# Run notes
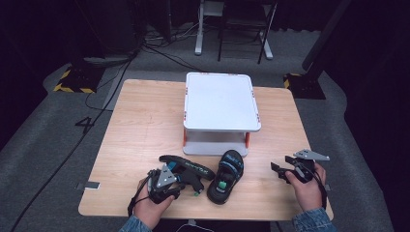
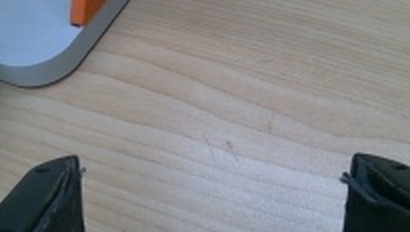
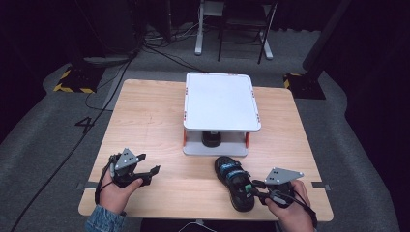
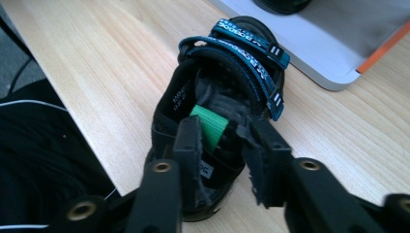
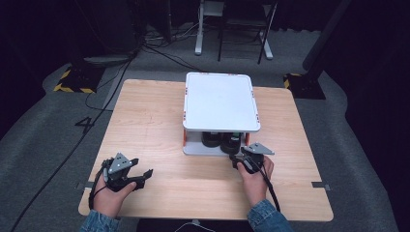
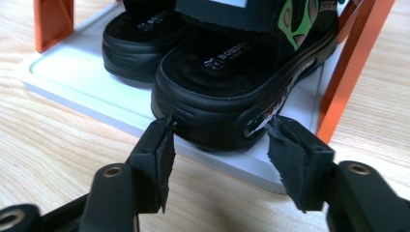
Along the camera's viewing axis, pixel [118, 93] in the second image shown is 7.3 inches out.
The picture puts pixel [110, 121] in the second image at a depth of 7.0 inches.
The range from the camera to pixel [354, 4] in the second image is 8.4 inches.
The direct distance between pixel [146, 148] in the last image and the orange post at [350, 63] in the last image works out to 4.0 inches.
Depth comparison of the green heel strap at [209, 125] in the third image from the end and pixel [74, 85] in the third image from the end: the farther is pixel [74, 85] in the third image from the end.
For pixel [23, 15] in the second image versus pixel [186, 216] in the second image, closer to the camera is pixel [186, 216] in the second image.
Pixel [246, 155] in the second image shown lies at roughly 6.5 inches from the camera.
